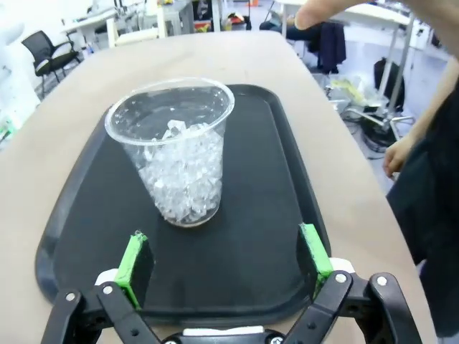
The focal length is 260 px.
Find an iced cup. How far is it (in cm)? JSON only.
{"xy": [168, 125], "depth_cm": 20.0}
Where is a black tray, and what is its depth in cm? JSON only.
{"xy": [226, 271], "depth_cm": 18.8}
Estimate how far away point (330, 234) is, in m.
0.214
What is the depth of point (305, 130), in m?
0.346
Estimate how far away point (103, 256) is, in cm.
19.9
